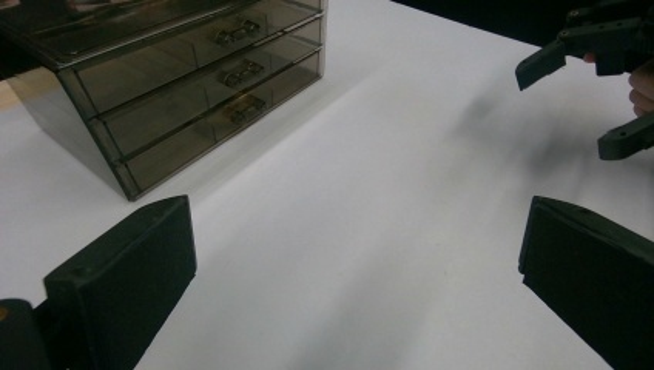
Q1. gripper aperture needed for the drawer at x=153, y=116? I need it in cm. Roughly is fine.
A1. 3

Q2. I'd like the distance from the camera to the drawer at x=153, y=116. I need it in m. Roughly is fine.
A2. 0.22

